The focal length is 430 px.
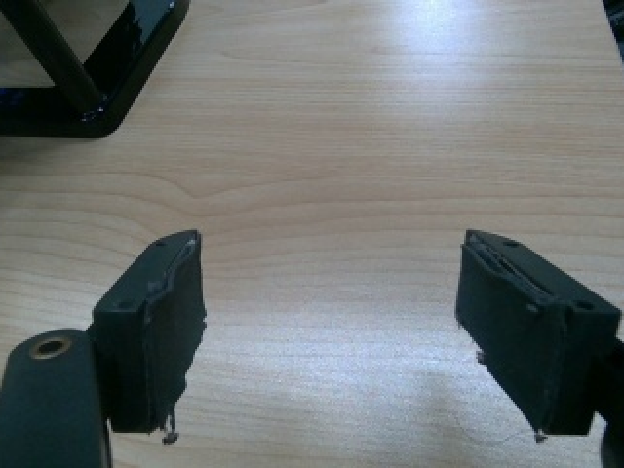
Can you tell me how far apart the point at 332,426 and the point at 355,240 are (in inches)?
2.81

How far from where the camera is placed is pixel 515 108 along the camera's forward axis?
202mm

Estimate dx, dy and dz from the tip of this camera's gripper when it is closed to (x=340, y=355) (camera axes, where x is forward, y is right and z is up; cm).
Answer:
(3.9, 0.6, -3.7)

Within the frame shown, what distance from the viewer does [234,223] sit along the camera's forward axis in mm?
189

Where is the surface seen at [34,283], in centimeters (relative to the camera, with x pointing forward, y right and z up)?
(18.5, -12.6, -2.2)

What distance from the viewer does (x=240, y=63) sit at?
25.0 cm

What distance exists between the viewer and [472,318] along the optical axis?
0.093 m

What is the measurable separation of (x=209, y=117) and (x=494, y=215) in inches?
5.93

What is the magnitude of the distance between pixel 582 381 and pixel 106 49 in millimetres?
289

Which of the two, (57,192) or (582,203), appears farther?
(57,192)

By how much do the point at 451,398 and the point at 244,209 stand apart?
113mm

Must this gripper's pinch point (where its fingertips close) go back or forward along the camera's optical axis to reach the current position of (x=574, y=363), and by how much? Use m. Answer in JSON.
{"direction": "back", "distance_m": 0.044}

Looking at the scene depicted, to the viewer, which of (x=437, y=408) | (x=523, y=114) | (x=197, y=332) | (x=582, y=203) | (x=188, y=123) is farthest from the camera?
(x=188, y=123)

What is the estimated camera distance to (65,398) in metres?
0.054

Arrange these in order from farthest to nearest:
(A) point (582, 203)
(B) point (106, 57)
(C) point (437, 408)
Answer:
(B) point (106, 57) → (A) point (582, 203) → (C) point (437, 408)

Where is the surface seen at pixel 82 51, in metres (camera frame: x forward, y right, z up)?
(0.283, -0.158, 0.126)

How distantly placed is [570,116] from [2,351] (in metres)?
0.266

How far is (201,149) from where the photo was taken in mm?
216

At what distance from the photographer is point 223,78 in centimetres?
24.5

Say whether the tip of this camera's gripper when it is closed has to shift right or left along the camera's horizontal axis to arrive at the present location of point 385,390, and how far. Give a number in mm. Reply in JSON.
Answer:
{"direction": "right", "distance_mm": 21}

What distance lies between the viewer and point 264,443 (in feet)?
0.458

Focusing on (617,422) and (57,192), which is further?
(57,192)

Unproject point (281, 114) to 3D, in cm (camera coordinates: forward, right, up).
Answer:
(22.2, -1.6, 6.3)

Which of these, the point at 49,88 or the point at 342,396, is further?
the point at 49,88

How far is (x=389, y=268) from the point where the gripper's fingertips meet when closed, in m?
0.061

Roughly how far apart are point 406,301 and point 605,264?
0.238 ft

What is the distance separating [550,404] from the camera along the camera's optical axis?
0.071 m
